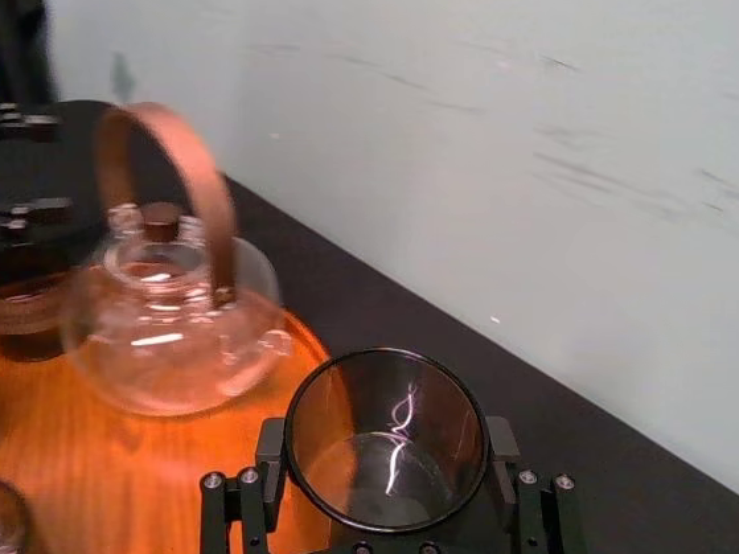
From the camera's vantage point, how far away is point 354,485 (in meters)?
0.19

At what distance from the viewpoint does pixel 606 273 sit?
1.146ft

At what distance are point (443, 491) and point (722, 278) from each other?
223mm

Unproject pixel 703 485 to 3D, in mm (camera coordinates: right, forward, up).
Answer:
(222, 343, -139)

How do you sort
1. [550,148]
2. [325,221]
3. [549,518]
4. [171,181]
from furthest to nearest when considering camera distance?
[171,181] → [325,221] → [550,148] → [549,518]

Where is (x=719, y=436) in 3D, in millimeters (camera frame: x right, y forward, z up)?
(229, 338, -105)

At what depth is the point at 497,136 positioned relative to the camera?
0.37 metres

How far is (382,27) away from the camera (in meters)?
0.40

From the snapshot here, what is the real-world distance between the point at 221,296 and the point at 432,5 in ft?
0.81

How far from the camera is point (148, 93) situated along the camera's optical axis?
0.71 metres

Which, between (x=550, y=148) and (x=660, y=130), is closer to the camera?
(x=660, y=130)

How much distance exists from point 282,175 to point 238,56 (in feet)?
0.42

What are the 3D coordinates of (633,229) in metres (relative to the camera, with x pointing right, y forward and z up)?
(0.166, 0.326, 0.030)

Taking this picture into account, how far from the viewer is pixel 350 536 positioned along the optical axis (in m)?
0.15

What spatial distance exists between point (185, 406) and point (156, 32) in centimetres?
51.1

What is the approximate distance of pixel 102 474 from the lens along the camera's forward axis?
1.003 feet

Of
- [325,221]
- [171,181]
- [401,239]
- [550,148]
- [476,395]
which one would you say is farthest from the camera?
[171,181]

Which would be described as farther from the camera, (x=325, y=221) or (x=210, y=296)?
(x=325, y=221)

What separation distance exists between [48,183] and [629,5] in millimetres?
590

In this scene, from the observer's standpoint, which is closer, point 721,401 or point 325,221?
point 721,401

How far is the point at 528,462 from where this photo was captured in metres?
0.35

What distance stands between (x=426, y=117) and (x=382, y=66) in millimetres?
56

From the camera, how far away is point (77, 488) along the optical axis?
0.30 meters
